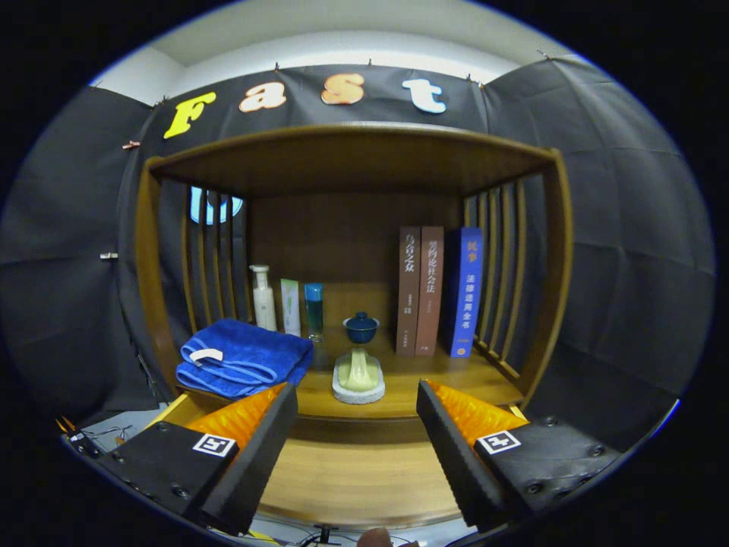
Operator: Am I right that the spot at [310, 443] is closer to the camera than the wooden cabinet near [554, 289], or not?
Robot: nope
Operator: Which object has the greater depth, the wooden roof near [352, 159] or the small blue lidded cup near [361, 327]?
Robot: small blue lidded cup
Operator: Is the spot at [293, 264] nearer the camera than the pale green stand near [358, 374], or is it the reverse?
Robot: pale green stand near [358, 374]
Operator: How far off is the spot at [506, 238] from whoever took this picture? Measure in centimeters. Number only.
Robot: 36
